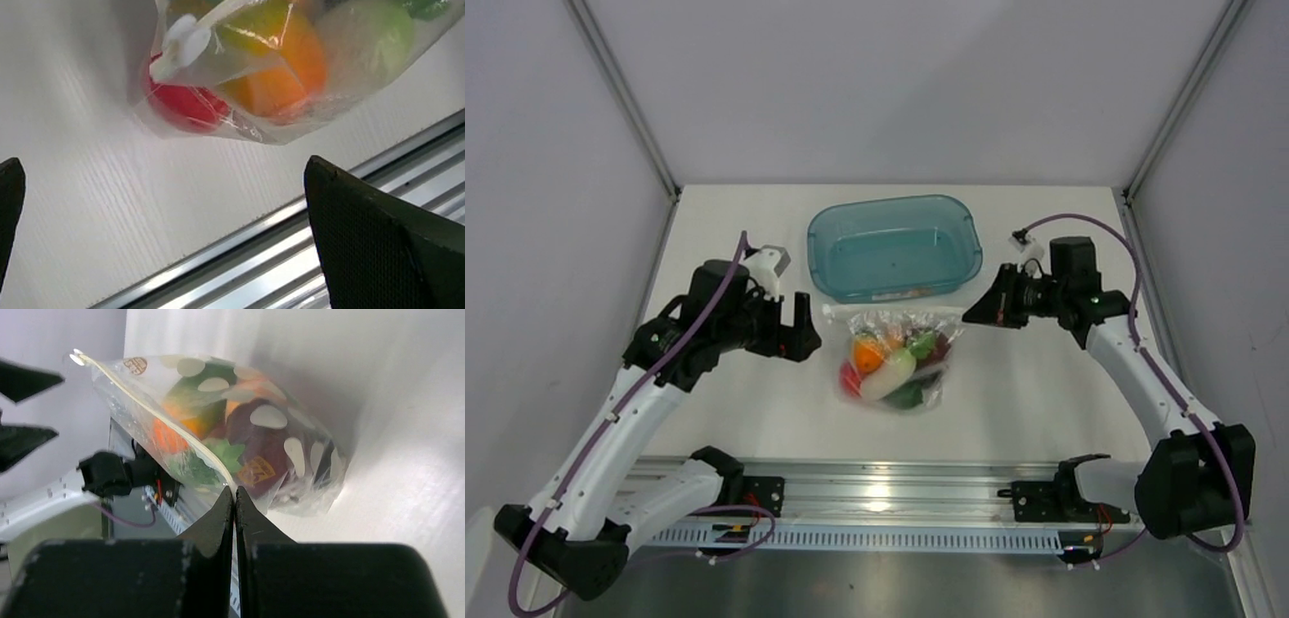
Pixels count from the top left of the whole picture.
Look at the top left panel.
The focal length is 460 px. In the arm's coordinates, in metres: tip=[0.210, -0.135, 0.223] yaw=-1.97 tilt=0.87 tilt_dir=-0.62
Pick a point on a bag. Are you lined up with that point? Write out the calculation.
Bag: at (319, 19)
Going straight down, the gripper lands at: (97, 124)
Offset right in the image ≈ 0.103 m
Offset up in the image ≈ 0.062 m
Image right, in the arm's axes = (cos(yaw), sin(yaw)) = (cos(-1.97), sin(-1.97)) = (-0.389, -0.921)
Image up, in the arm's axes = (-sin(yaw), cos(yaw)) = (0.921, -0.389)
Move = offset right × image right + offset up × image up = 0.103 × (-0.389, -0.921) + 0.062 × (0.921, -0.389) = (0.017, -0.119) m
Goal = tip + move = (0.210, -0.135) + (0.017, -0.119) = (0.227, -0.254) m
Length of the move = √(0.017² + (-0.119)²) = 0.120 m
Lined up (within 0.02 m)? 0.120 ≥ 0.02, so no
